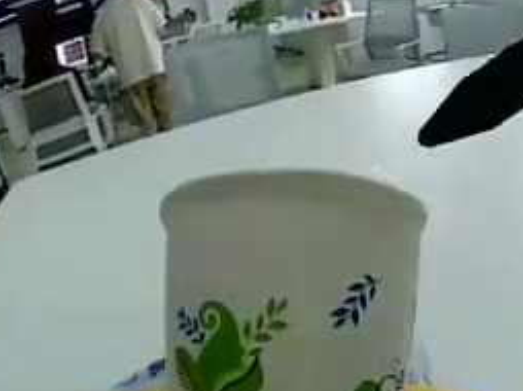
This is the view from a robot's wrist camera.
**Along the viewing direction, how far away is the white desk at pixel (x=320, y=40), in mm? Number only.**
3475

